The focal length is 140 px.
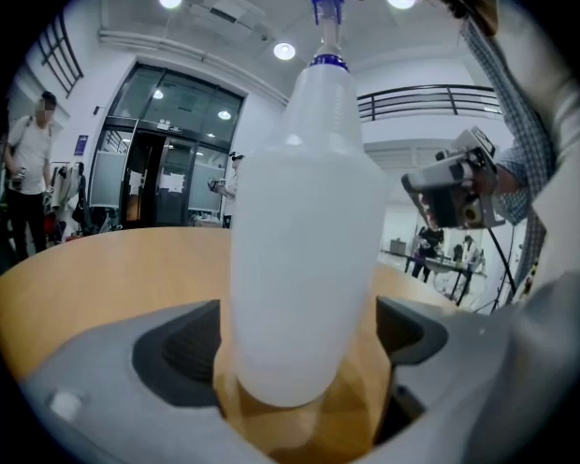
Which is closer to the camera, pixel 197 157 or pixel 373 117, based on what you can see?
pixel 373 117

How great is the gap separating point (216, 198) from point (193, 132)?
1632 mm

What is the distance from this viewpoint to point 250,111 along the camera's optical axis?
278.8cm

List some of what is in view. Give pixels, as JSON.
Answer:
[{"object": "spray bottle", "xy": [304, 229]}]

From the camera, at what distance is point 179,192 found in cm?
253.2

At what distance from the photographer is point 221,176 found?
312.7 cm

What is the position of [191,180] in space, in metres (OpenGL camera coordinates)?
(-2.176, 1.144, -2.652)

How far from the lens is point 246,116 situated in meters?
2.77

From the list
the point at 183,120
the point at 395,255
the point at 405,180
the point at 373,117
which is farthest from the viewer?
the point at 395,255

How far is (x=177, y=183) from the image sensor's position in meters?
2.46

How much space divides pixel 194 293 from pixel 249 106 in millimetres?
4177

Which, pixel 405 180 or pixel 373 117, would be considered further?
pixel 373 117

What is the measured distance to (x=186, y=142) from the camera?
236.0cm

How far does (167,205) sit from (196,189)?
0.72 meters

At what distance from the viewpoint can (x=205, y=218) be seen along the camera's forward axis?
2.92m

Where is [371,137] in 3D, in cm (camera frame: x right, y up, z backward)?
(124.9, 145.4, -174.1)

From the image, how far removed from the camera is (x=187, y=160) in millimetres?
2496

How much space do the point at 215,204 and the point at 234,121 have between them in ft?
7.18
